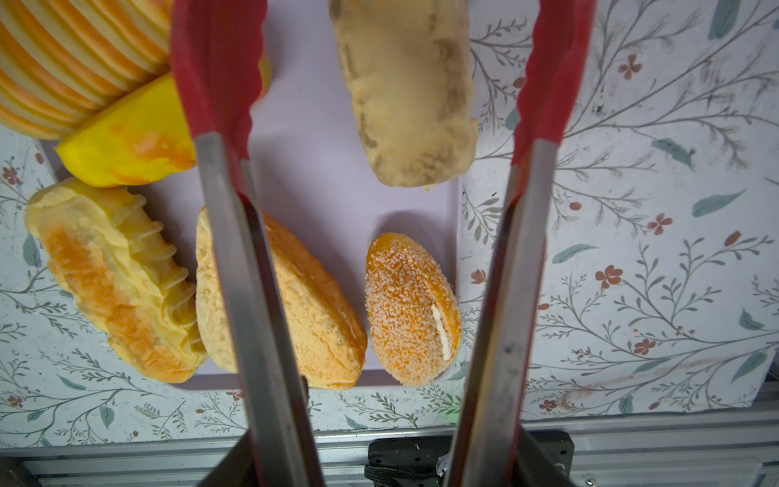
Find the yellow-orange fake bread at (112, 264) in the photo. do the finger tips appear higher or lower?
Lower.
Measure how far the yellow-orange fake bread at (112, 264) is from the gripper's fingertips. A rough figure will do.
19 centimetres.
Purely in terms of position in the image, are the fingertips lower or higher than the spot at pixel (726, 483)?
Higher.
